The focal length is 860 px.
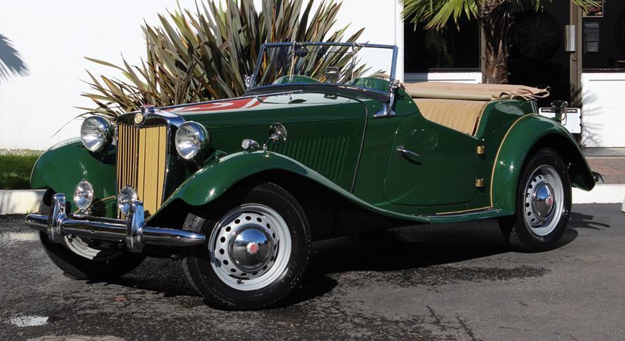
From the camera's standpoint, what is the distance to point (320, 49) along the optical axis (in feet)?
20.8

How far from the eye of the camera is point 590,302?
16.2ft

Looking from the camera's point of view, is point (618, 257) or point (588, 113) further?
point (588, 113)

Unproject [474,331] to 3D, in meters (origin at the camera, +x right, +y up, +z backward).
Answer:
(0.81, -0.81, -4.34)

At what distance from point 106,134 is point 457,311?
245cm

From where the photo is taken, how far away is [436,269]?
5865 mm

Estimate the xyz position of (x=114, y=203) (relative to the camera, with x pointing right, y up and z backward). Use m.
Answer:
(-1.24, -0.20, -5.38)

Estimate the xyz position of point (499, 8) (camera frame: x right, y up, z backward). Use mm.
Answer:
(2072, 1794, -9586)

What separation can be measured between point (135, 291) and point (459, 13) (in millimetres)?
5589

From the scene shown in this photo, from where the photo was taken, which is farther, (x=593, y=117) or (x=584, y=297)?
(x=593, y=117)

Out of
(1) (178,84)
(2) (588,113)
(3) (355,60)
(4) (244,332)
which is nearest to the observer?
(4) (244,332)

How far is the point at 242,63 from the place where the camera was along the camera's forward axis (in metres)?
9.13

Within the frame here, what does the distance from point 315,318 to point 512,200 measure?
7.13 ft

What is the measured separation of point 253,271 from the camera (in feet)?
15.5

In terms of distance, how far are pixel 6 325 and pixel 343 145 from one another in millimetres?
2248

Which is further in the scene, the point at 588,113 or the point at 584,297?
the point at 588,113

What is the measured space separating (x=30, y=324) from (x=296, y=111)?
1.97 meters

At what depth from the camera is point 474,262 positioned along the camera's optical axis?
20.0 feet

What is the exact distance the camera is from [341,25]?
1223 centimetres

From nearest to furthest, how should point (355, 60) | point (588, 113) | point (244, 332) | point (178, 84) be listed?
point (244, 332)
point (355, 60)
point (178, 84)
point (588, 113)

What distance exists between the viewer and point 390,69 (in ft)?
19.6

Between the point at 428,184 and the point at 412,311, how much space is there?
130 cm

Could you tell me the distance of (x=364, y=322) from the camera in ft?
14.8
